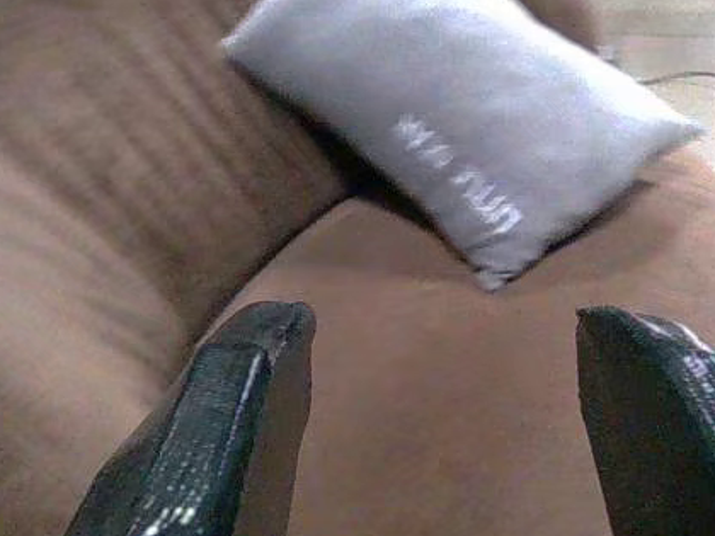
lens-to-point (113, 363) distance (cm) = 58.6
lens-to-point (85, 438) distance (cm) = 48.1
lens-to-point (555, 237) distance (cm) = 61.5
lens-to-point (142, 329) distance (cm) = 66.4
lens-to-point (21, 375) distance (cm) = 48.0
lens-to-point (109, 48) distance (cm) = 72.8
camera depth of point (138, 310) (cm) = 67.2
